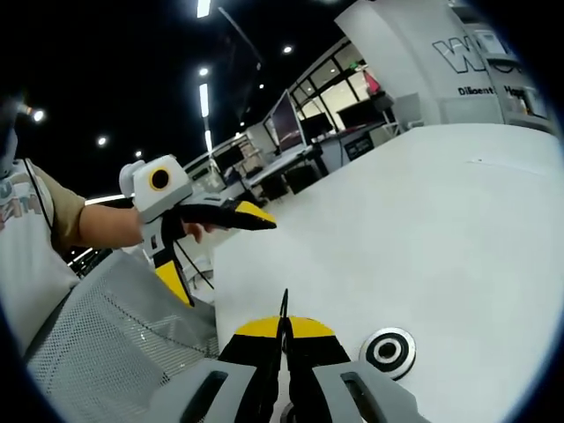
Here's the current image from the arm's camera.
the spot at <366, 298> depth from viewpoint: 6.4 in
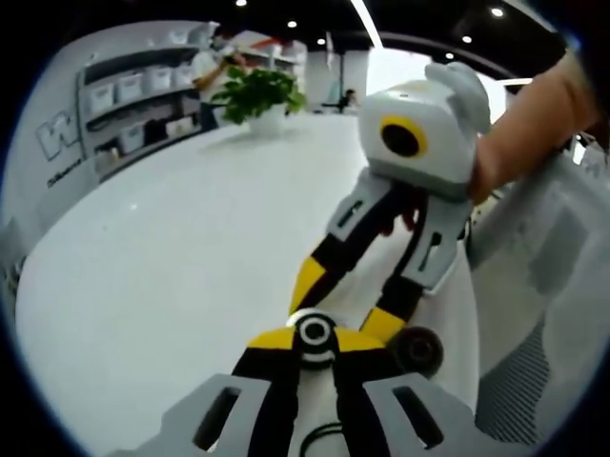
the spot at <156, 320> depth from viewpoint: 5.3 in
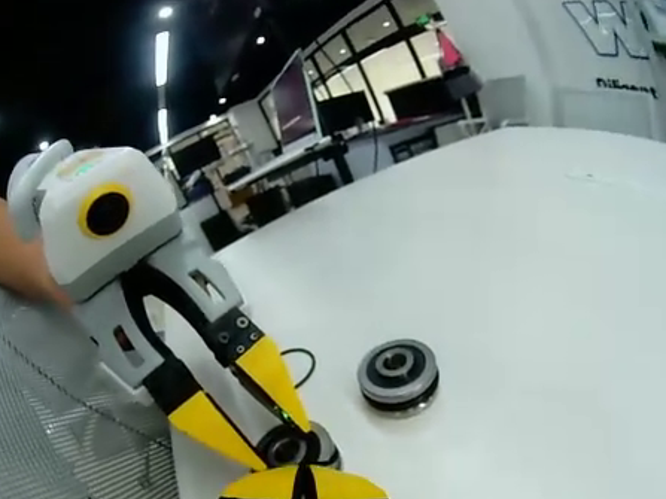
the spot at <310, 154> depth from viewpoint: 27.7 in
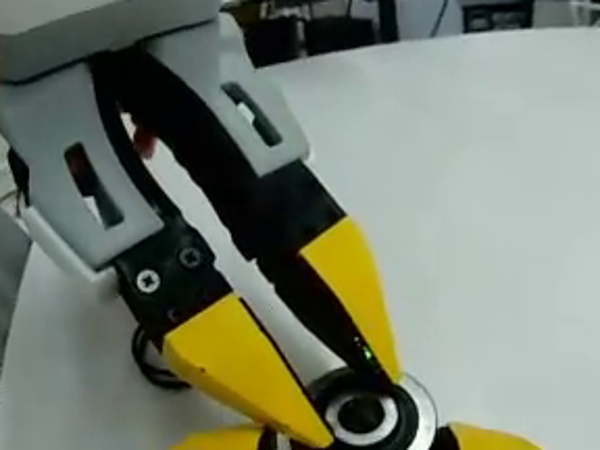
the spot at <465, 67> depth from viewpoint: 17.4 in
